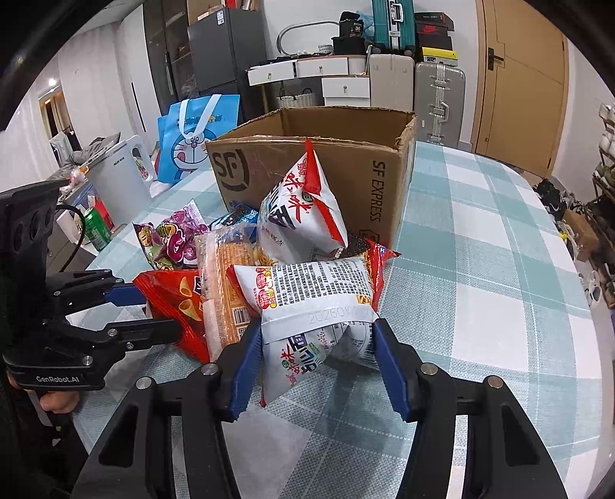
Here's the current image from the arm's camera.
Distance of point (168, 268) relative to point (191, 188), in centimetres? 25.8 cm
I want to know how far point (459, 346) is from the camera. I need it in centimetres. 14.3 cm
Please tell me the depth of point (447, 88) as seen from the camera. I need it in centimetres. 107.3 cm
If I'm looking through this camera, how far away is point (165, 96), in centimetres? 186.4 cm
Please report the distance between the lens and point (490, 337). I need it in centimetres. 14.1 cm
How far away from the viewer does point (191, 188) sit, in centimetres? 37.0 cm
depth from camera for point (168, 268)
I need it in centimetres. 18.0 cm
